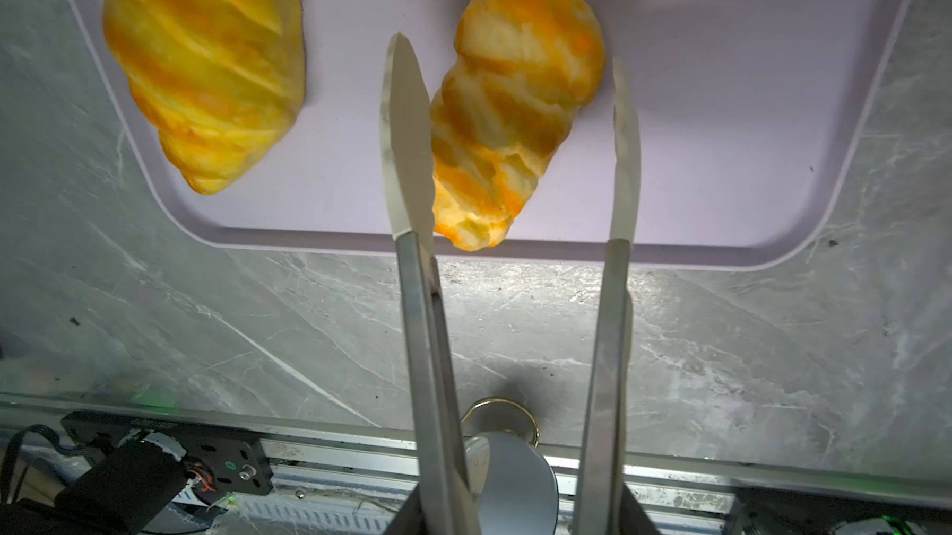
[request] In a vertically flipped version of this photo, is the golden-orange fake bread at [206, 45] on the right or left?
[reply] left
[request] If you covered the right half of this photo with your hand, would most of the lilac tray at [755, 66] still be visible?
[reply] no
